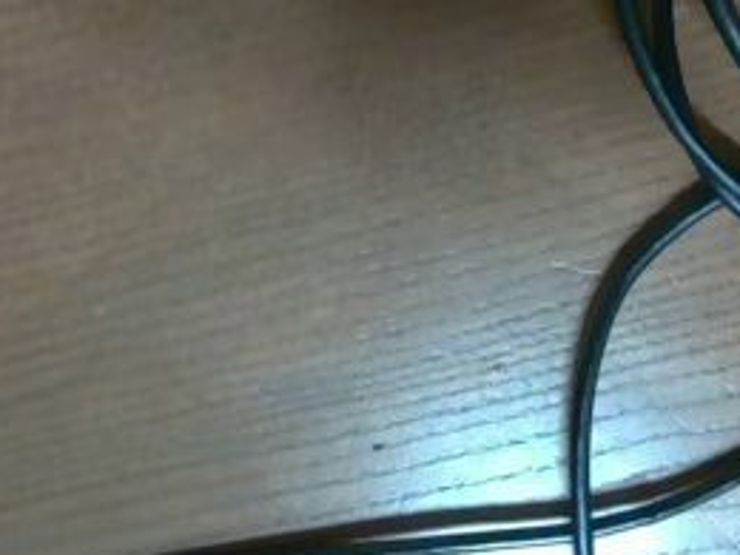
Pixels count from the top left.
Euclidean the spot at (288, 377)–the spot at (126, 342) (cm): 3.7
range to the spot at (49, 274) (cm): 22.3
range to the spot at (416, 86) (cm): 20.7
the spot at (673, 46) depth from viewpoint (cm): 19.7
